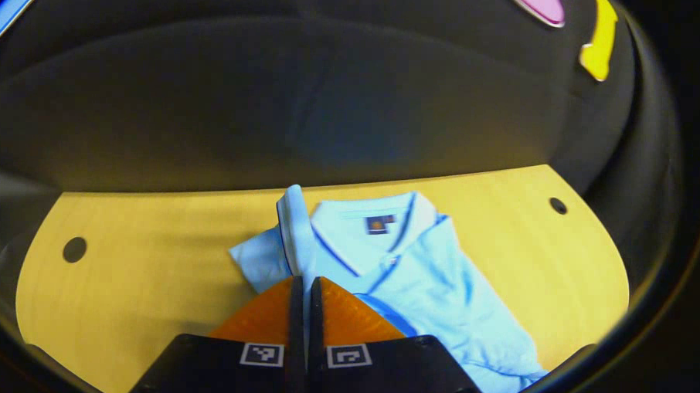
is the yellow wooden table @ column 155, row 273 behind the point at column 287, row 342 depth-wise Yes.
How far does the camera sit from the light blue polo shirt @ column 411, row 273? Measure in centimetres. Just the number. 25.8
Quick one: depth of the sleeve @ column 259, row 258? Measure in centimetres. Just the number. 24.1
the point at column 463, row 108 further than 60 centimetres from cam No.
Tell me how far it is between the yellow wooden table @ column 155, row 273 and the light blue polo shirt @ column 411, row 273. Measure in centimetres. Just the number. 29.1
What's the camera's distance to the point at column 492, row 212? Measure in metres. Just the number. 0.356
